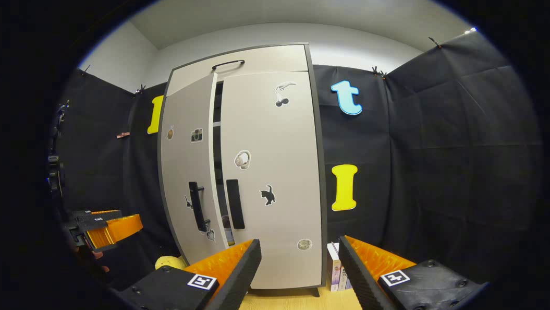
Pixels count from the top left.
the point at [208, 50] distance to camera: 117.1 cm.
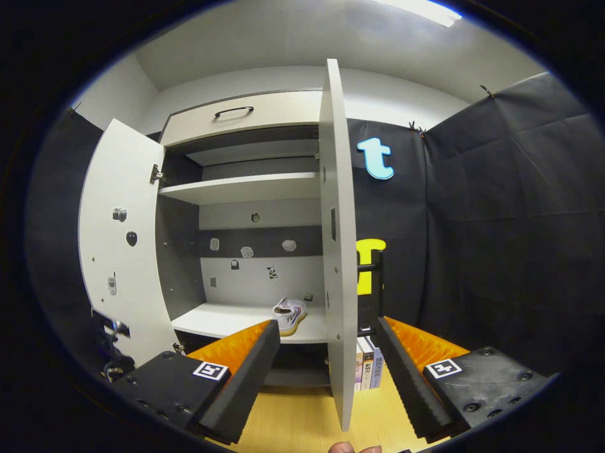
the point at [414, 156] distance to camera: 105.6 cm.
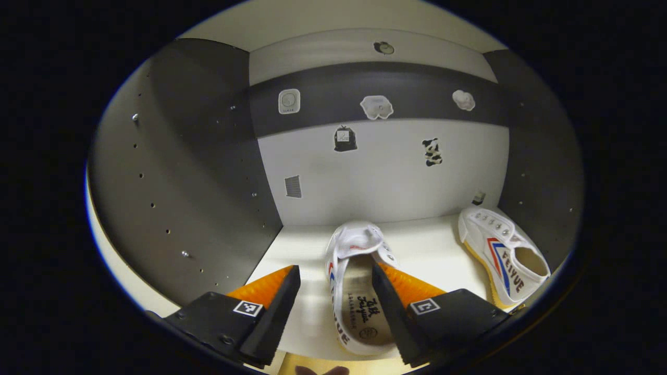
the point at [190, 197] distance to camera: 12.6 cm.
